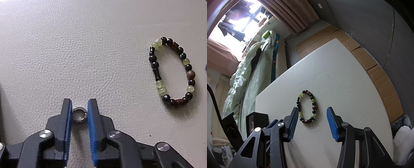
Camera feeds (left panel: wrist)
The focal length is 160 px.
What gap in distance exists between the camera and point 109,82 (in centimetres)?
13.6

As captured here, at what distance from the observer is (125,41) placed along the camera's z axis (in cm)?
15.1

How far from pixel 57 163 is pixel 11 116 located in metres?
0.073

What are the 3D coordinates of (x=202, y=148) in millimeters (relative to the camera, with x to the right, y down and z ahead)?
(101, 67, 127)

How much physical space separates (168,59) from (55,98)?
114 mm

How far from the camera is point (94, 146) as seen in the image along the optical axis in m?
0.074

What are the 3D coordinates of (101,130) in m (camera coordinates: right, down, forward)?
(0.000, 0.025, 0.083)

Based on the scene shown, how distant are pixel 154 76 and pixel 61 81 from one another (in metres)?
0.084

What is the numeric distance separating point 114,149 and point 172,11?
180mm

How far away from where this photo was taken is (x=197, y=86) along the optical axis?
0.481ft

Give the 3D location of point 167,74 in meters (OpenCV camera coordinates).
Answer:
(0.062, -0.007, 0.146)

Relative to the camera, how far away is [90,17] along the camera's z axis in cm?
15.5

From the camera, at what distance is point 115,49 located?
147 mm

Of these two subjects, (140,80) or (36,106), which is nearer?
(36,106)

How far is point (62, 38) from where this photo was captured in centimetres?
14.3

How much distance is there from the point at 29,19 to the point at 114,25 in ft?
0.300

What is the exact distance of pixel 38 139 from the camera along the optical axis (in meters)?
0.070

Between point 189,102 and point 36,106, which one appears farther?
point 189,102

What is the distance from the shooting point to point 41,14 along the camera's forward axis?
148 mm

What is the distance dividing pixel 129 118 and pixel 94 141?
58mm

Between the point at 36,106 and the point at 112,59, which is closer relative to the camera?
the point at 36,106
